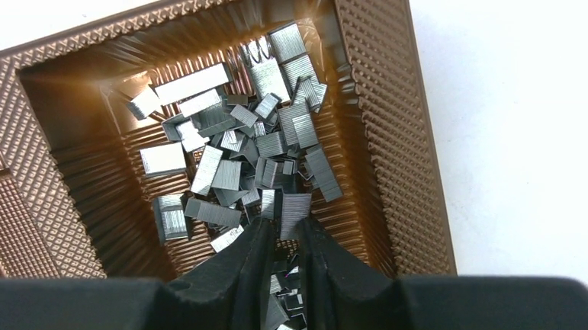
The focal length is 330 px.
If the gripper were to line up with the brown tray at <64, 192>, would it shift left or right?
Left
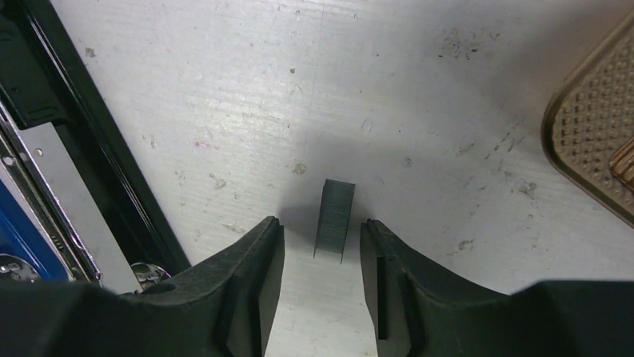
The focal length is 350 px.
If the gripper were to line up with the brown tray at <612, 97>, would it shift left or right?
Right
